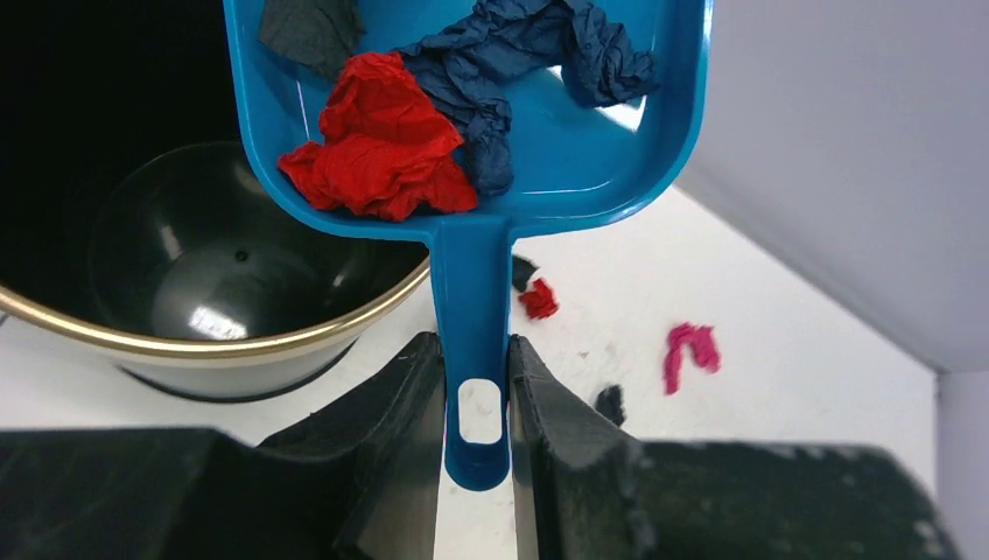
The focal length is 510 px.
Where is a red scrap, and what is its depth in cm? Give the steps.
Location: (383, 169)
Edge pixels: (315, 207), (439, 113)
Size in pixels = √((439 - 315)² + (207 - 113)²) = 156 px
Actual size ≈ 4.1 cm
Depth = focal length × actual size / size in pixels = 510 × 4.1 / 156 = 13.4 cm
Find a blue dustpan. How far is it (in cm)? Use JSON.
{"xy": [598, 158], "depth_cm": 14.2}
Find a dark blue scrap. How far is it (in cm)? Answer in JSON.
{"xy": [520, 35], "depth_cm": 13.3}
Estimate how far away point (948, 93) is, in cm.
47.5
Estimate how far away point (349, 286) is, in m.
0.441
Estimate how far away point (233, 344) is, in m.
0.177
